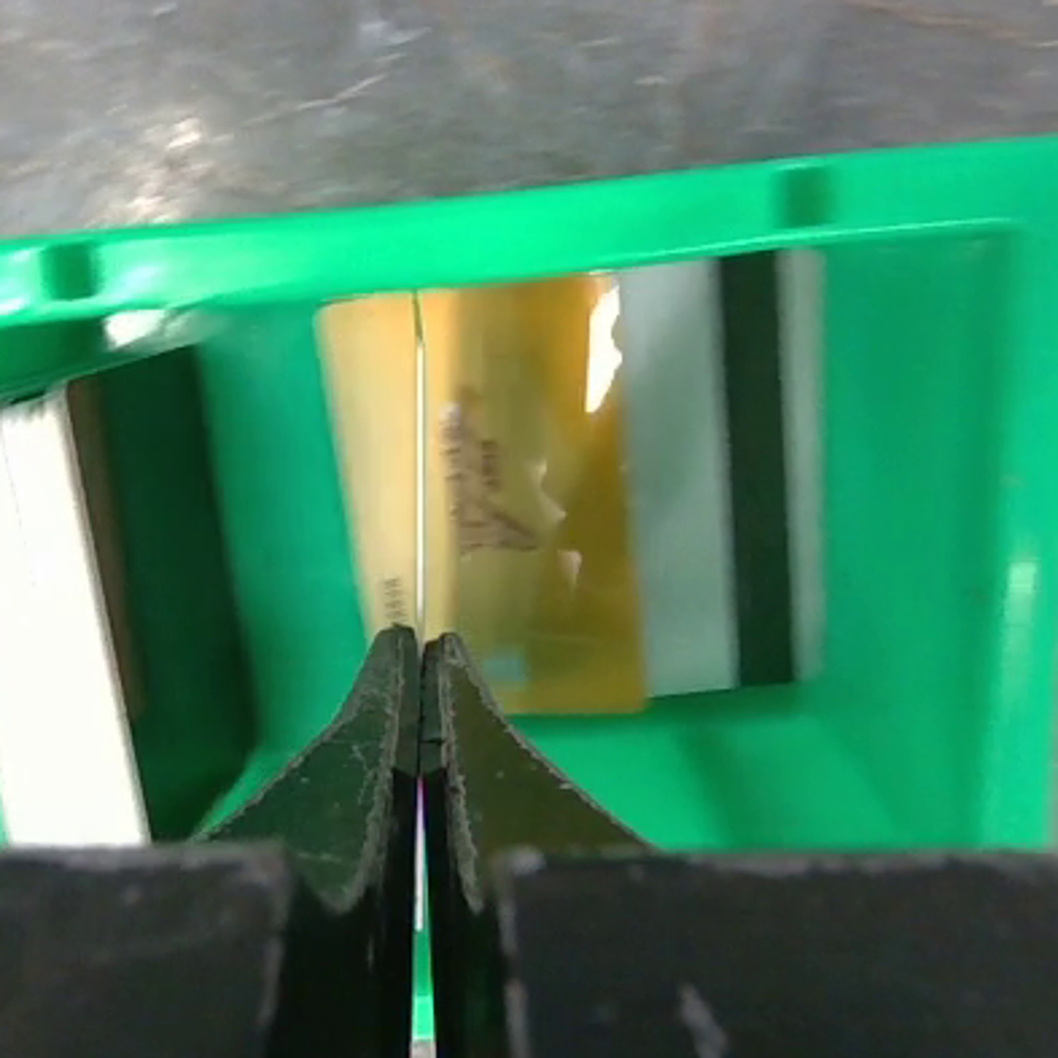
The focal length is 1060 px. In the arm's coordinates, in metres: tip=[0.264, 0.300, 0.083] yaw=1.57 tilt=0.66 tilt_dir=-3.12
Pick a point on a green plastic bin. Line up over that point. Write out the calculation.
Green plastic bin: at (951, 555)
Spot straight below the gripper: (426, 551)
Gap right in the picture ≈ 0.080 m
Gap up in the picture ≈ 0.011 m
Picture right, in the arm's axes = (cos(yaw), sin(yaw)) = (cos(1.57), sin(1.57)) = (0.001, 1.000)
Picture up, in the arm's axes = (-sin(yaw), cos(yaw)) = (-1.000, 0.001)
Move = gap right · picture right + gap up · picture up = 0.080 · (0.001, 1.000) + 0.011 · (-1.000, 0.001) = (-0.011, 0.080) m
New position = tip + move = (0.264, 0.300) + (-0.011, 0.080) = (0.253, 0.380) m
Length of the move = √((-0.011)² + 0.080²) = 0.081 m
Lined up before moving (within 0.02 m)? 0.081 ≥ 0.02, so no
